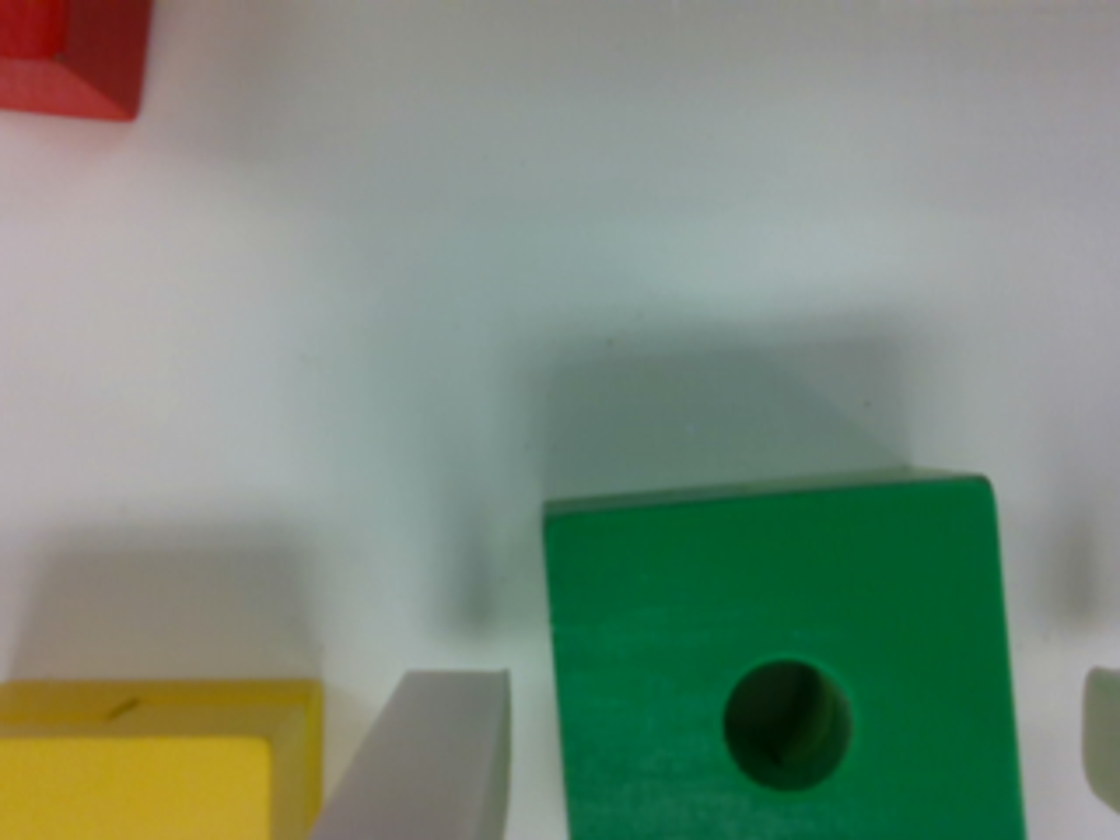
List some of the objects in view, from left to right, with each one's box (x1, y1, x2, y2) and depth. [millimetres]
1. red wooden block: [0, 0, 150, 119]; 140 mm
2. yellow wooden block: [0, 682, 322, 840]; 132 mm
3. green wooden block: [546, 472, 1026, 840]; 132 mm

